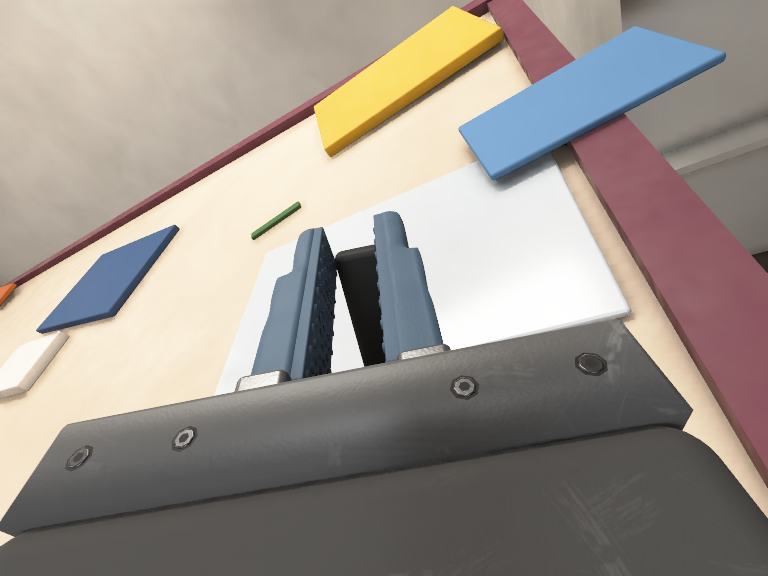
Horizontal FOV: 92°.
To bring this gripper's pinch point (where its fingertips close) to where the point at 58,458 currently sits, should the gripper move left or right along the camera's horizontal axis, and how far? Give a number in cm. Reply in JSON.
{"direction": "left", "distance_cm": 4.8}

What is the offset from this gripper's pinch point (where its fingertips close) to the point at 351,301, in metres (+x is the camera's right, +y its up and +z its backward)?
(-0.002, -0.025, -0.007)

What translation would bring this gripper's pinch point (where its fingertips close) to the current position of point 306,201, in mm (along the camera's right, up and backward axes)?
(-142, 153, -590)

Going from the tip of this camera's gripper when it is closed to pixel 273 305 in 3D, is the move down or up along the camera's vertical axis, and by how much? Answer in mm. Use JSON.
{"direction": "down", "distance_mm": 25}

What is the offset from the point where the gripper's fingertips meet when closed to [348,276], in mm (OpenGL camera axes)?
(-3, -14, -2)

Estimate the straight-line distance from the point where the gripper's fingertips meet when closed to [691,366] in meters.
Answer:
0.258

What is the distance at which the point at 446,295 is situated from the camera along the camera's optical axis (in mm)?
397

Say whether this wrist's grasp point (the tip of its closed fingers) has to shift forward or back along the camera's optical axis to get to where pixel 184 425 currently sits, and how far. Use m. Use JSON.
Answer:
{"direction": "back", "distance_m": 0.084}

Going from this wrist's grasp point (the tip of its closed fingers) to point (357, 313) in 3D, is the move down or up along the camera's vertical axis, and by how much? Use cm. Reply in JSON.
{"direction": "down", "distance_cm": 3.0}

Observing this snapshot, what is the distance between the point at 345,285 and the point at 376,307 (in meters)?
0.017

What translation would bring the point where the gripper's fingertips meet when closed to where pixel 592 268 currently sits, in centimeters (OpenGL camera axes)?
(19.7, -0.2, -17.9)

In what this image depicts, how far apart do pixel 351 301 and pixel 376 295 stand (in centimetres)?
1.1

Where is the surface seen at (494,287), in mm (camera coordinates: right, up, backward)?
(110, 1, -372)

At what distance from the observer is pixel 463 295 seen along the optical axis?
1.264ft

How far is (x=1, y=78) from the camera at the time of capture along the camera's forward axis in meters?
2.150

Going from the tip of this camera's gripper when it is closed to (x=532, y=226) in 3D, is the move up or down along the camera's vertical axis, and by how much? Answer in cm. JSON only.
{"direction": "up", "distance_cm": 4.6}

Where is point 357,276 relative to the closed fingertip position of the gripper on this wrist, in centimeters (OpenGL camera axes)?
(0.1, -1.4, -0.2)

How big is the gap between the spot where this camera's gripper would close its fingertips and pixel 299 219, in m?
0.585

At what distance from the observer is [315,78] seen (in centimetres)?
208.0

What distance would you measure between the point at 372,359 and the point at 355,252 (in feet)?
0.170
